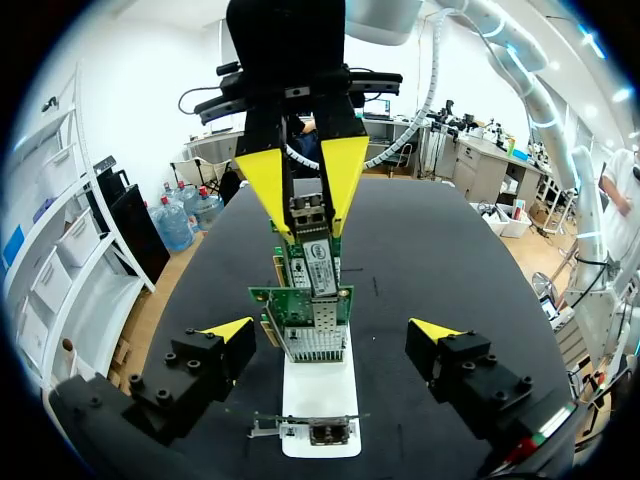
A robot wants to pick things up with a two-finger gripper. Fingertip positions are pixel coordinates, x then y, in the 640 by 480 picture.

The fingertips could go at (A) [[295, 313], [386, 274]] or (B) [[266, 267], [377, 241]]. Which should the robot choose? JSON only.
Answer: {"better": "B", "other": "misses"}

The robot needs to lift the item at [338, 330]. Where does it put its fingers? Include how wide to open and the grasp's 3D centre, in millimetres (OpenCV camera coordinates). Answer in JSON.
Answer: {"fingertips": [[264, 250], [379, 263]], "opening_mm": 65, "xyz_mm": [-6, 7, 114]}

